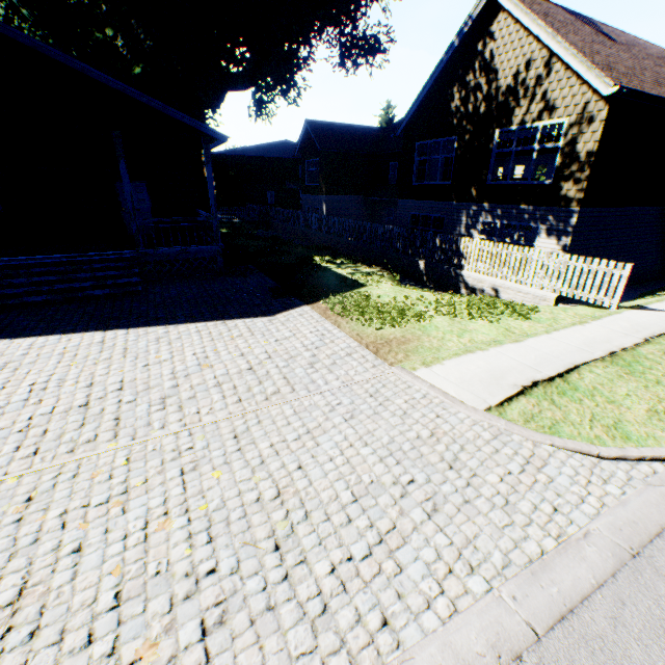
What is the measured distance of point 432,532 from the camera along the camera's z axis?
124 inches

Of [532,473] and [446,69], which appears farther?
[446,69]

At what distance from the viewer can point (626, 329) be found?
25.4 ft

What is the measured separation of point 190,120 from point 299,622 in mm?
11919

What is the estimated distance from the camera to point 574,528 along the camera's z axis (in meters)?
3.22

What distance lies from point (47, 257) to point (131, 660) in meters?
11.3

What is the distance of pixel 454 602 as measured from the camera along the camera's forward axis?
2.62 m

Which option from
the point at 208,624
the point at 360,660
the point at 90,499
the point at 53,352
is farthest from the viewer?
the point at 53,352

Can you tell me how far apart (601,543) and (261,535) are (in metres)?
3.15

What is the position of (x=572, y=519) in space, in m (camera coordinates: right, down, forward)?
(2.38, 1.86, 3.31)

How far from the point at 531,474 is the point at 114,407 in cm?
565

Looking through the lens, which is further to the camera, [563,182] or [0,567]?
[563,182]

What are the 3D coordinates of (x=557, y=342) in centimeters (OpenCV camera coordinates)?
(477, 21, 705)

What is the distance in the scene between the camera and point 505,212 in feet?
46.2

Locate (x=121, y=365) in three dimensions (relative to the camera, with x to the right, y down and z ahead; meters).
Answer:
(-3.89, 0.60, 6.11)

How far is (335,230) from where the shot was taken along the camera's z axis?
22.5 meters

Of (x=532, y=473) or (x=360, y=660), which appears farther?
(x=532, y=473)

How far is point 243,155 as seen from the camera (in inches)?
1751

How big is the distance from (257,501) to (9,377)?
5329 millimetres

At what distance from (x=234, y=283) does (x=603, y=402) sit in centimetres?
1024

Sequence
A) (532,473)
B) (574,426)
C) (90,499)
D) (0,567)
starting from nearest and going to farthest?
(0,567) → (90,499) → (532,473) → (574,426)

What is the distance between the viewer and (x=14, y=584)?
2682 mm

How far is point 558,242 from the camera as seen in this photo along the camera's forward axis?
1245 cm
